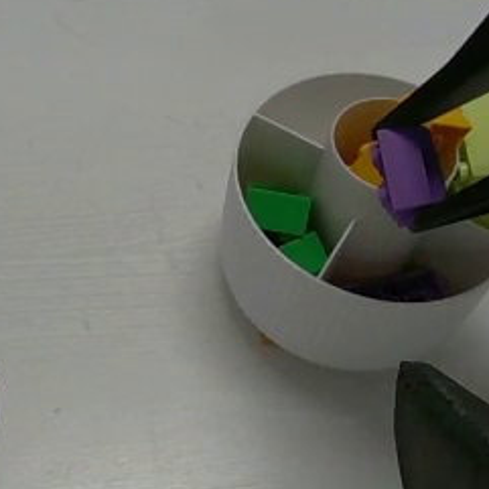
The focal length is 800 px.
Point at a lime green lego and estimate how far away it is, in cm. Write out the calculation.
Position in the image: (278, 212)
Edges: (248, 207), (306, 216)
Apparent span = √((306 - 248)² + (216 - 207)²) = 59 px
Real span ≈ 2.9 cm
Distance = focal length · real span / apparent span = 800 · 2.9 / 59 = 39.3 cm
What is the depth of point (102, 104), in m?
0.529
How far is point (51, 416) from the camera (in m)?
0.410
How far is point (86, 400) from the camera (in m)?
0.417
